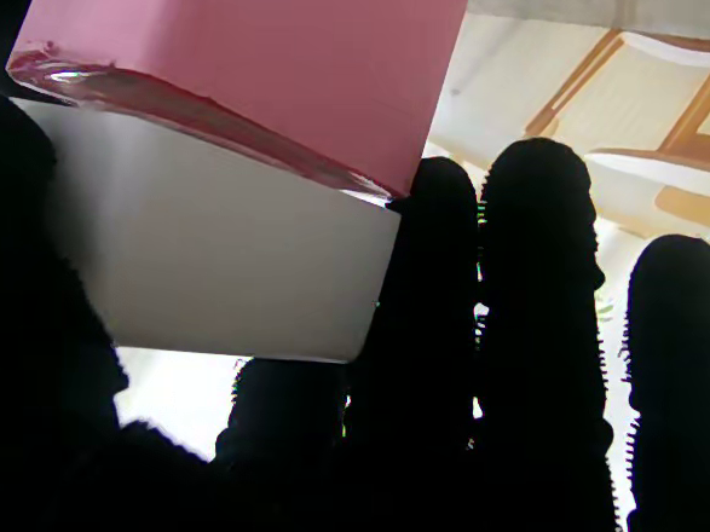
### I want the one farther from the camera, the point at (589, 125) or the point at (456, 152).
the point at (456, 152)

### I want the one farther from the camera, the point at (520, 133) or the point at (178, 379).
the point at (178, 379)

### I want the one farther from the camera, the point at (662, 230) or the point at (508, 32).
the point at (508, 32)

